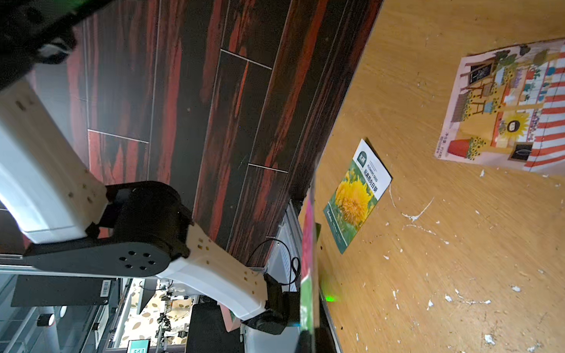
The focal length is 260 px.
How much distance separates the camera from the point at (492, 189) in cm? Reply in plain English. About 24.2 centimeters.
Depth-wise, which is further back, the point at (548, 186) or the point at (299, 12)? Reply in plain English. My answer is the point at (299, 12).
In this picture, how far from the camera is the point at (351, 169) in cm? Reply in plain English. The camera is 49.0 centimeters from the point at (351, 169).
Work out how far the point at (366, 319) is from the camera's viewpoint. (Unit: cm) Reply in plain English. Maybe 37.3 centimeters.
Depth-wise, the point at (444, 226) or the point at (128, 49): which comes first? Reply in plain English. The point at (444, 226) is nearer.
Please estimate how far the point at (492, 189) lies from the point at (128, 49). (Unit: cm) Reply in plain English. My estimate is 62.8 centimeters.
